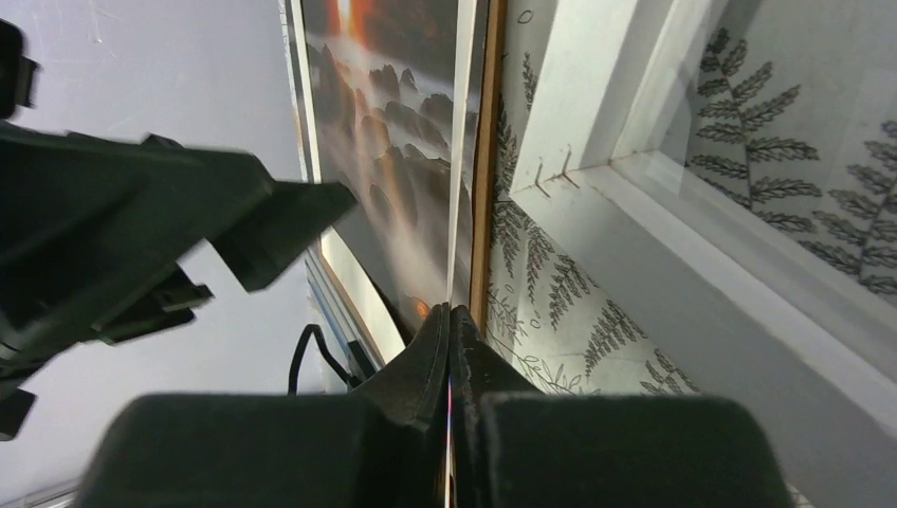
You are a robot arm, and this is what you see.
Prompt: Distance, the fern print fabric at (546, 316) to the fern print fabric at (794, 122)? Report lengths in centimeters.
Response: 9.0 cm

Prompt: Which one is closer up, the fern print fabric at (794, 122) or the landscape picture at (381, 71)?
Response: the fern print fabric

